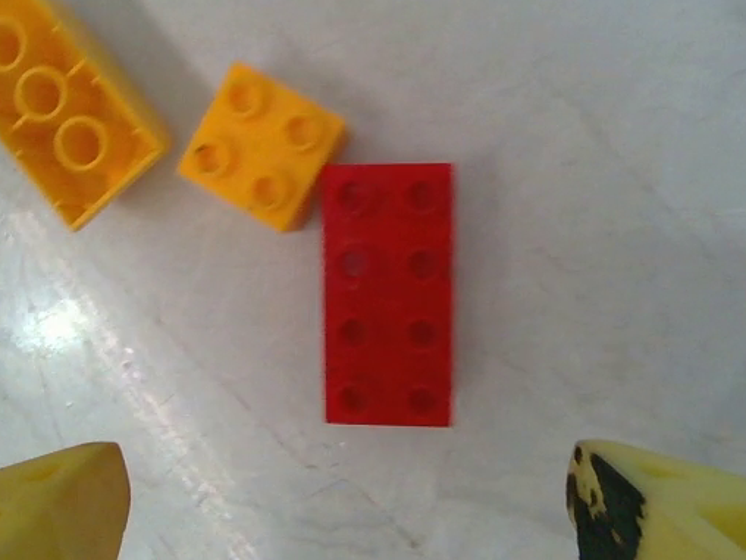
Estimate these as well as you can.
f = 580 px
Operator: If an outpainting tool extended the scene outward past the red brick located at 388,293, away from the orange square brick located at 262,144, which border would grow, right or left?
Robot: right
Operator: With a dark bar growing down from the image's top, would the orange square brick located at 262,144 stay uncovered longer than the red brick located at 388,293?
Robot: no
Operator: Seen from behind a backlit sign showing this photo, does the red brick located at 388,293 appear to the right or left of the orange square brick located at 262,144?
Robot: left
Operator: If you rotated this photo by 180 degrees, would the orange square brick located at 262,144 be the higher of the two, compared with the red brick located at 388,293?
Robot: no
